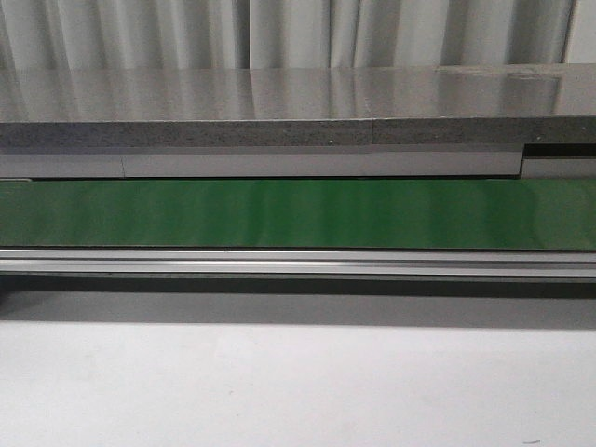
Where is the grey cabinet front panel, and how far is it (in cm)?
(394, 161), 67.9 cm
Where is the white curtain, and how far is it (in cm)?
(35, 34), 126.1 cm
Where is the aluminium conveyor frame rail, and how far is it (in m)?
(370, 263), 0.360 m
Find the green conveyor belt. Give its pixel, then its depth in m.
(549, 213), 0.398 m
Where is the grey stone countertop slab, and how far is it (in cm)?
(190, 106), 129.0 cm
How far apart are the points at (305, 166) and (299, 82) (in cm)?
62.4
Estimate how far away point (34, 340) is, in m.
0.362
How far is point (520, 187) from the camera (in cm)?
45.8
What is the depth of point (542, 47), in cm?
119.8
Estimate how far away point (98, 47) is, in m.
1.284
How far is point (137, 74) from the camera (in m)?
1.261
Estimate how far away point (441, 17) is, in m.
1.173
